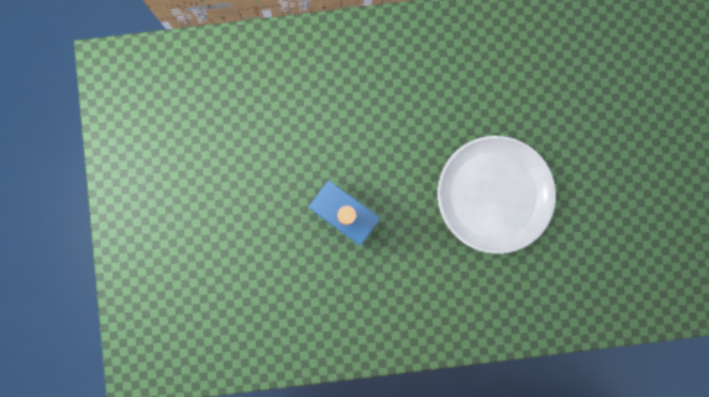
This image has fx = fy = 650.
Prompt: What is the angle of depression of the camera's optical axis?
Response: 86°

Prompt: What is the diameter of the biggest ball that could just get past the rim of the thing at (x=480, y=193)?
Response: 15 cm

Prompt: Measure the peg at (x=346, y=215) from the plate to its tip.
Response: 6 cm

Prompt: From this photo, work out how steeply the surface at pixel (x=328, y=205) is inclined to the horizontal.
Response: 0°

